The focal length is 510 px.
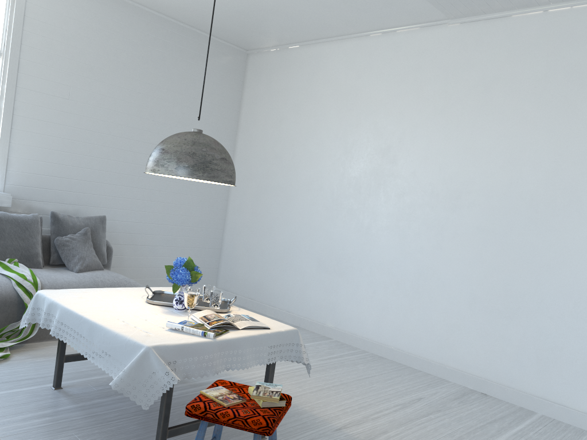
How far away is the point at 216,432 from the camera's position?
8.61 ft

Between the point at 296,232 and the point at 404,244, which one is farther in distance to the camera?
the point at 296,232

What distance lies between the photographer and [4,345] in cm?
407

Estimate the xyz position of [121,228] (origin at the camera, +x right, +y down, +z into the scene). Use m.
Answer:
(-2.18, -0.01, 6.44)

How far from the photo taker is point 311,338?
5.99m

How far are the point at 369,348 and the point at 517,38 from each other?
353 centimetres

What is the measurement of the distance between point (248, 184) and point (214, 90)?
4.61 ft

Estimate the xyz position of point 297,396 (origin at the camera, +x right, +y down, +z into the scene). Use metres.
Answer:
(0.03, 1.35, 4.08)

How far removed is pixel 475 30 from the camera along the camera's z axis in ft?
16.9

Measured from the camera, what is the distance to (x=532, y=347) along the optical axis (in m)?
4.60

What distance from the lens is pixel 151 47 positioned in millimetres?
6409

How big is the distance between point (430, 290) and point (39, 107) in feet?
15.2

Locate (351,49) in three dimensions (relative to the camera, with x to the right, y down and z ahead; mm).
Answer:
(705, -2200, 6222)

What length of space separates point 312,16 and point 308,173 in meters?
1.87

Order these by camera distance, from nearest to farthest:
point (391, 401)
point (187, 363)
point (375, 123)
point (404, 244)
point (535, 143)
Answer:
point (187, 363) < point (391, 401) < point (535, 143) < point (404, 244) < point (375, 123)

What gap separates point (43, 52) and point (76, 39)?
0.42 m

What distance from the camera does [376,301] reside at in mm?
5751

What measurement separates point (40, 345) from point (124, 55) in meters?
3.59

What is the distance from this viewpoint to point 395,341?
555 centimetres

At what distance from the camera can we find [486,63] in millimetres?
5052

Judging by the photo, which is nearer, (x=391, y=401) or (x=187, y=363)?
(x=187, y=363)

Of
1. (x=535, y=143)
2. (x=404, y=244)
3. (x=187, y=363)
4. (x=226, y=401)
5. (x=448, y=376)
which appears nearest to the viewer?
(x=226, y=401)
